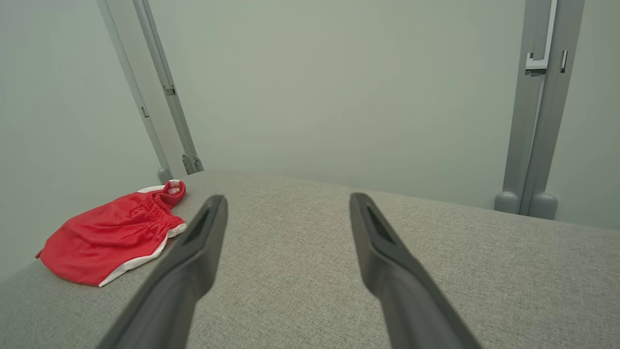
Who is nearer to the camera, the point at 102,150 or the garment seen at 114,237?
the garment seen at 114,237
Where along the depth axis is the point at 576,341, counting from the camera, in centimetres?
21.4 centimetres
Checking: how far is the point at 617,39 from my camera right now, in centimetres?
44.4 centimetres
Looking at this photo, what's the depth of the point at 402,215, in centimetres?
37.9 centimetres
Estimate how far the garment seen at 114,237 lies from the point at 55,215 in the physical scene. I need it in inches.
17.7 inches
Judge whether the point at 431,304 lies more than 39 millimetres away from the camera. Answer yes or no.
yes
